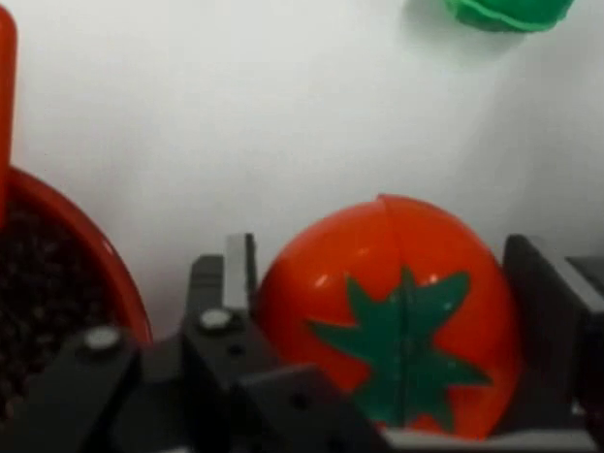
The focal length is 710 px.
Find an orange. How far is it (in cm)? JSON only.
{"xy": [430, 263], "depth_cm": 14.4}
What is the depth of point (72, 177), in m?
0.312
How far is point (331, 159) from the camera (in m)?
0.299
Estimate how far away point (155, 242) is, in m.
0.311
